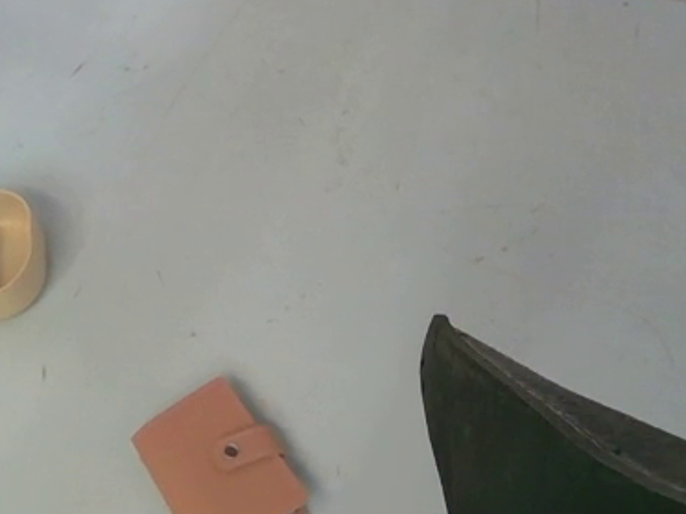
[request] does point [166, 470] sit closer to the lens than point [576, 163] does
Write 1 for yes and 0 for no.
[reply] 1
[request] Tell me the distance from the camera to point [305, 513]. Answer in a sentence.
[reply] Measured from the camera, point [305, 513] is 0.498m away.
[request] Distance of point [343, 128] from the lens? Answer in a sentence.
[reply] In this image, the depth of point [343, 128] is roughly 0.667m.
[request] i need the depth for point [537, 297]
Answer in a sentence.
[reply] The distance from the camera to point [537, 297] comes out to 0.577m.
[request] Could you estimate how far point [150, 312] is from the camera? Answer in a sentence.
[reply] From where the picture was taken, point [150, 312] is about 0.586m away.
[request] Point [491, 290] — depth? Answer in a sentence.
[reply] In this image, the depth of point [491, 290] is roughly 0.582m.
